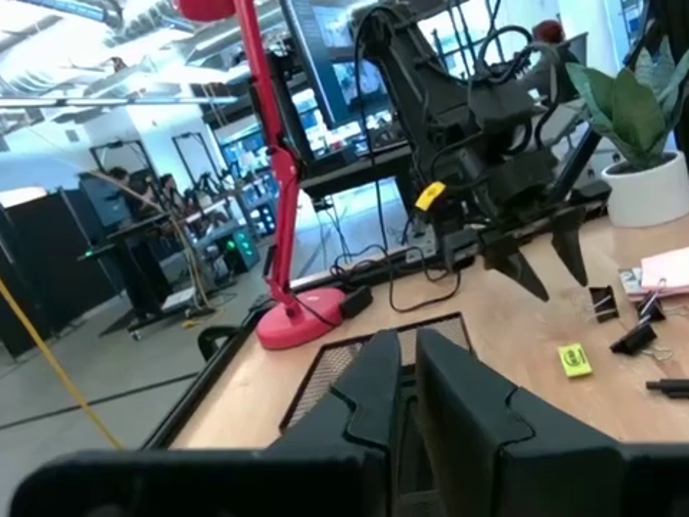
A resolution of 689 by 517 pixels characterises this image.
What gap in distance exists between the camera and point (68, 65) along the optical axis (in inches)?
182.03

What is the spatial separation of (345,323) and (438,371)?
57.6cm

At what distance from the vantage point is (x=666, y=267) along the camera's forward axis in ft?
1.458

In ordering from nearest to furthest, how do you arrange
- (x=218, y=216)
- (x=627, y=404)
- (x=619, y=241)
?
1. (x=627, y=404)
2. (x=619, y=241)
3. (x=218, y=216)

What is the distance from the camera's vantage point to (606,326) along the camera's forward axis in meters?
0.419

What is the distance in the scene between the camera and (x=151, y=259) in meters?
4.183

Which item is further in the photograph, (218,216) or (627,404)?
(218,216)

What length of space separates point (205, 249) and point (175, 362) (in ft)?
4.856

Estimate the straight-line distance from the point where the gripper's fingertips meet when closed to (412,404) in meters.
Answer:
0.317

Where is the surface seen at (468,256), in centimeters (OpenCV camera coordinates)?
(13.4, -0.2, 49.7)

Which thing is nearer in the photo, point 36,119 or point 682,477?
point 682,477

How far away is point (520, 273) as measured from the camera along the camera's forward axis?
46.4 cm

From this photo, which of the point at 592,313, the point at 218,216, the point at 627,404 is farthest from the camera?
the point at 218,216

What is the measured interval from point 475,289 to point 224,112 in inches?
189.01

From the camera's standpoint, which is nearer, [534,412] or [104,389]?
[534,412]

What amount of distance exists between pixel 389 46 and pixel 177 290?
4.216 metres

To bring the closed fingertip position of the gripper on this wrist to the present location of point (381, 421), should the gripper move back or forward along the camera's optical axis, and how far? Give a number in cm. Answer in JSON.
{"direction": "back", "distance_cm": 4.5}

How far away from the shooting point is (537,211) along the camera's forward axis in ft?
1.554

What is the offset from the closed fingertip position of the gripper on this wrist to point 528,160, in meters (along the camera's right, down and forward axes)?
(0.163, -0.114, 0.329)

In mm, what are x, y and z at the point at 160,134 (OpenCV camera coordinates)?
(-1975, -1331, 5046)

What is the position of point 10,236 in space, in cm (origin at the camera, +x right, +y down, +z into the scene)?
(-331.8, -22.1, 468.7)

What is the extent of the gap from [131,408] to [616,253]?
2.877m

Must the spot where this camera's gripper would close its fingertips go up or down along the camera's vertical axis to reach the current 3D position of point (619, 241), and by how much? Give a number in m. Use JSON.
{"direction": "up", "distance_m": 0.041}

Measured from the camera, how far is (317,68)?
4.250 ft

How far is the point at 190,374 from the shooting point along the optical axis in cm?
292.1

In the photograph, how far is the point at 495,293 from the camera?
56.7cm

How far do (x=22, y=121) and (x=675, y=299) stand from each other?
5706 mm
